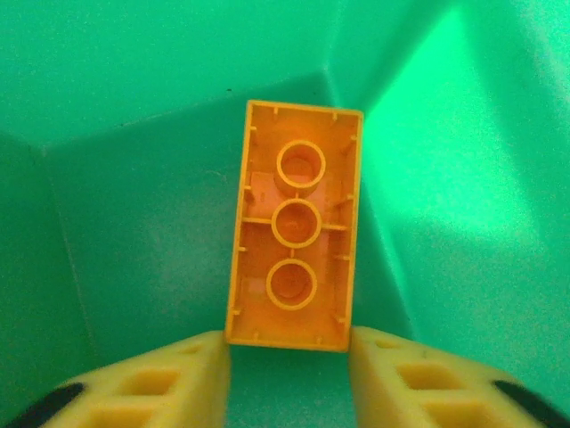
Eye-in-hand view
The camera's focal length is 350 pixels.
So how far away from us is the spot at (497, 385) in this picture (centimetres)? 6.1
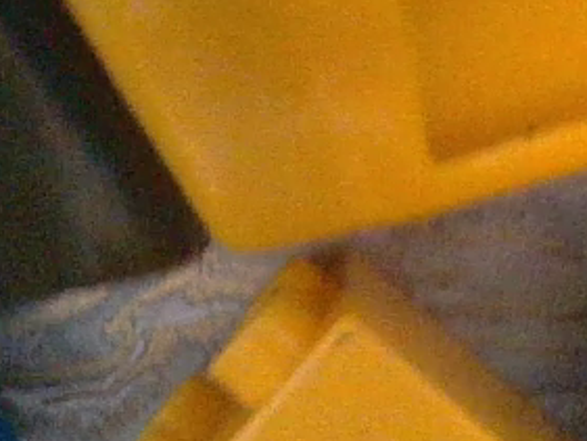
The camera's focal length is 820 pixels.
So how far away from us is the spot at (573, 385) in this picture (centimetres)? 8.9
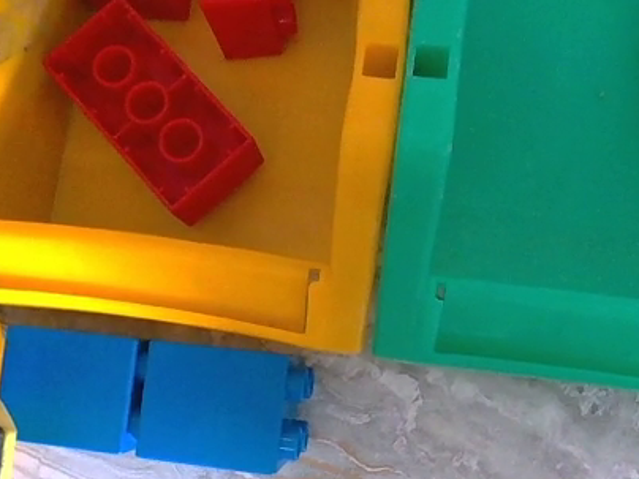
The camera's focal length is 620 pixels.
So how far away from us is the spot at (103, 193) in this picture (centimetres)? 20.2
